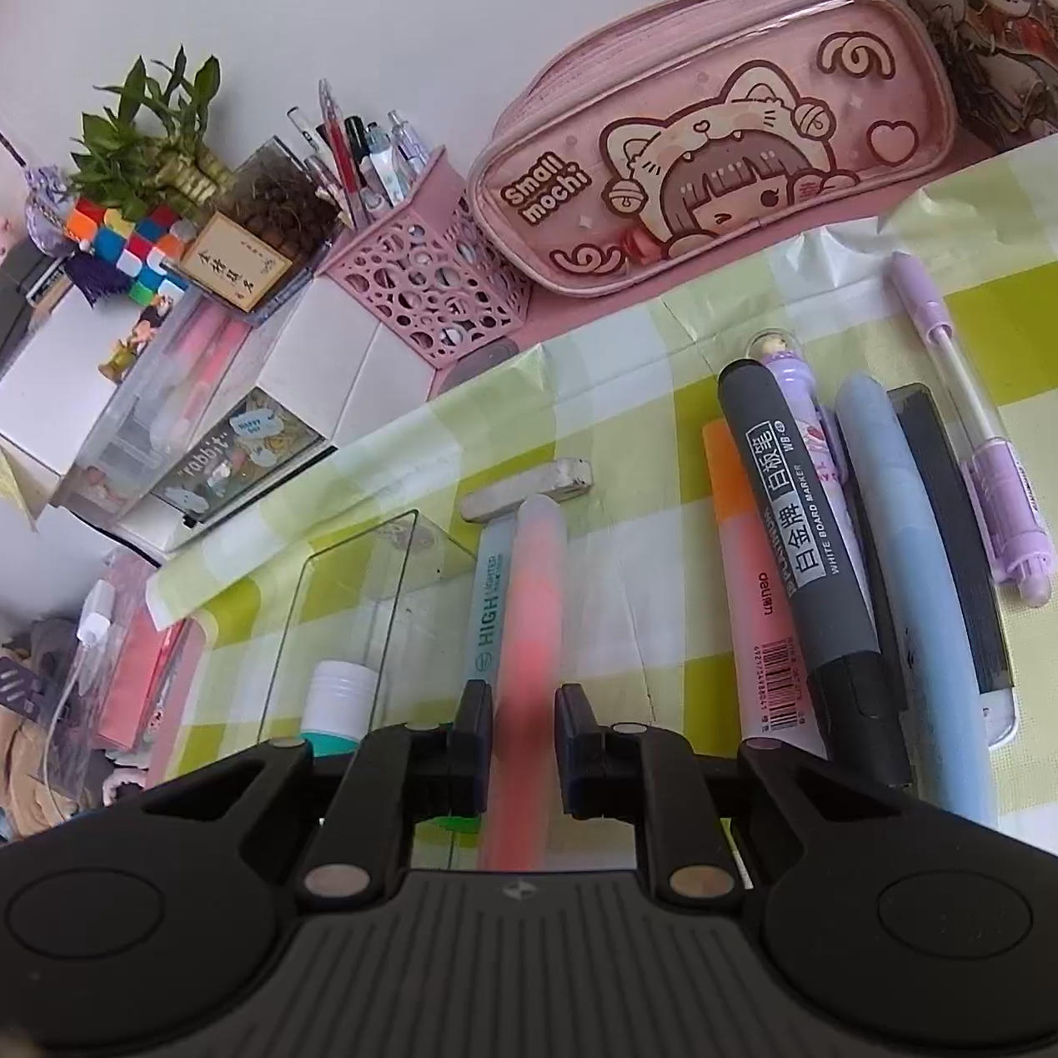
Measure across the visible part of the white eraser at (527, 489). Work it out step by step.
True size ≈ 5.3 cm
Edges: (459, 510), (591, 470)
Size in the image = √((591 - 459)² + (510 - 470)²) = 138 px
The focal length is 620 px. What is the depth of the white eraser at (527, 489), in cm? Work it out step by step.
Distance from the camera = focal length · true size / size in the image = 620 · 5.3 / 138 = 23.8 cm
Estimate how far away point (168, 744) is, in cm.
36.9
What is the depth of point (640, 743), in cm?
9.4
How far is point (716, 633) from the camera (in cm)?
16.9
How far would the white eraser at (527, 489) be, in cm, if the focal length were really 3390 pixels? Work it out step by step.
Distance from the camera = focal length · true size / size in the image = 3390 · 5.3 / 138 = 130.2 cm
